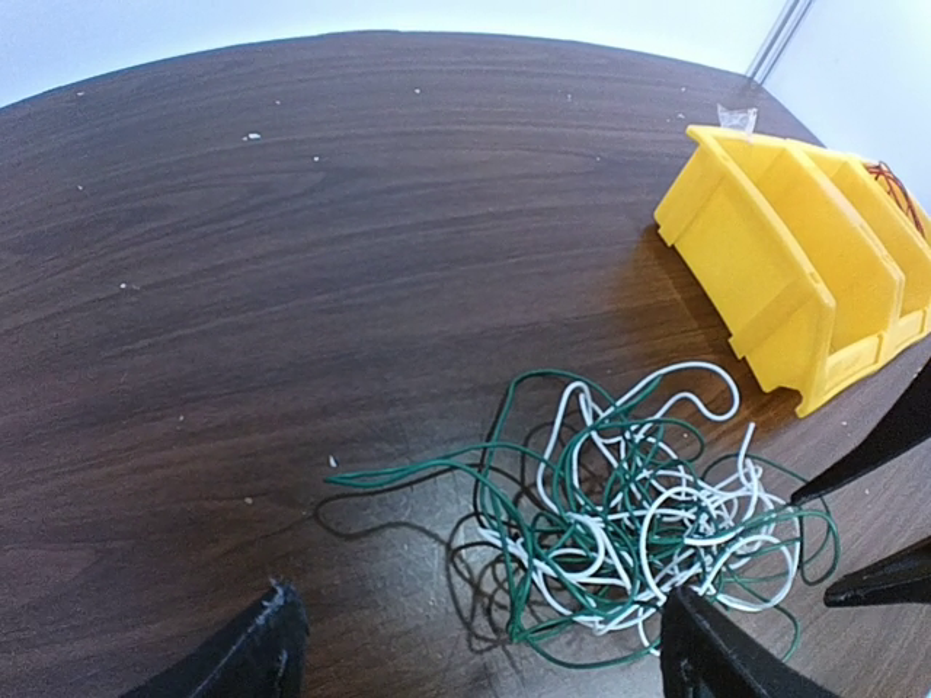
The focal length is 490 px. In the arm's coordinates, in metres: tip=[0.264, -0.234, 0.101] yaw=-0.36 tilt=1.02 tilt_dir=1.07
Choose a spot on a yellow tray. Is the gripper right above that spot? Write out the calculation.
Yellow tray: pixel (787, 275)
Going straight down, the gripper lands at: (431, 631)
Gap right in the picture ≈ 0.172 m
Gap up in the picture ≈ 0.157 m
Picture right, in the arm's axes = (cos(yaw), sin(yaw)) = (cos(-0.36), sin(-0.36)) = (0.936, -0.352)
Picture up, in the arm's axes = (-sin(yaw), cos(yaw)) = (0.352, 0.936)
Move = gap right × picture right + gap up × picture up = 0.172 × (0.936, -0.352) + 0.157 × (0.352, 0.936) = (0.216, 0.086) m
Goal = tip + move = (0.264, -0.234) + (0.216, 0.086) = (0.480, -0.148) m
Length of the move = √(0.216² + 0.086²) = 0.232 m
Lined up (within 0.02 m)? 0.232 ≥ 0.02, so no
